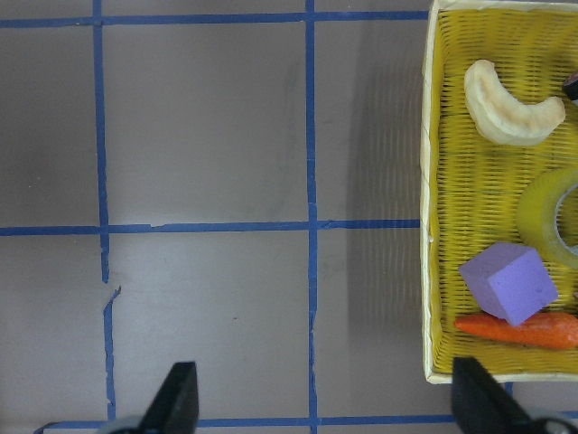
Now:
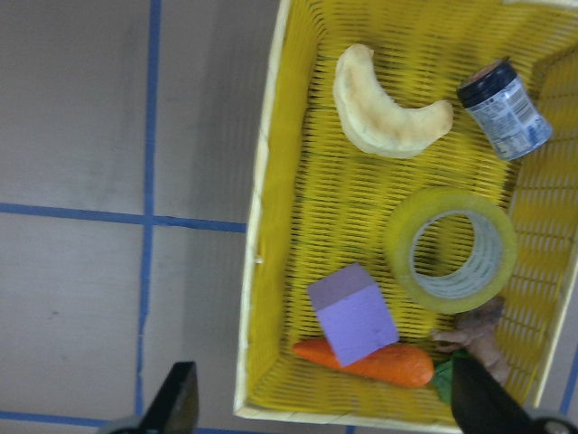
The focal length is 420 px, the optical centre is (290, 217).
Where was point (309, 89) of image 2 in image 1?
[440, 101]
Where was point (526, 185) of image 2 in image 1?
out of view
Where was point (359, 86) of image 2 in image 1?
[491, 90]
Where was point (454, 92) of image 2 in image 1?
[559, 90]
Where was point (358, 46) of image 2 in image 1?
[483, 61]
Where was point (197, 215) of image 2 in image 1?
[353, 217]
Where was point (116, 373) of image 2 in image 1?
[290, 370]
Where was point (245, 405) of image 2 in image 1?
[432, 372]
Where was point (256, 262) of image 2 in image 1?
[429, 241]
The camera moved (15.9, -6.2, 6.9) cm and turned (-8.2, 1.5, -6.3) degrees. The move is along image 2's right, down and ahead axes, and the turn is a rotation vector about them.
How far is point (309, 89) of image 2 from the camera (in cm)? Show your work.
In image 1: (440, 101)
Lens distortion: small
Corrected for the turn = (440, 101) rotated by (8.2, -1.5, 6.3) degrees = (450, 52)
Shift in x = 450 - 309 = 141 px
Pixels from centre = 450 - 290 = 160 px
Depth = (focal length · move right - pixels from centre · move ahead) / shift = (420 · 15.9 - 160 · 6.9) / 141 = (6678 - 1104) / 141 = 5574 / 141 = 39.5 cm
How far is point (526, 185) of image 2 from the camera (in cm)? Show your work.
In image 1: out of view, so can't triangulate
Depth by eye ≈ 41.2 cm
